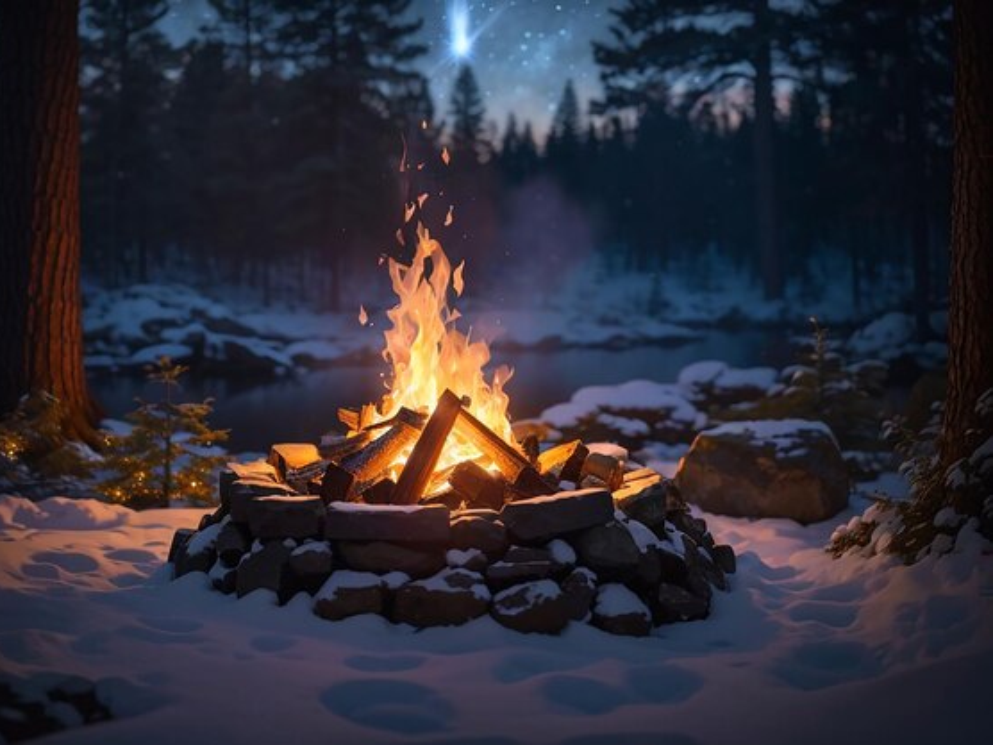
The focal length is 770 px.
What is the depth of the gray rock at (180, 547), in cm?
507.0
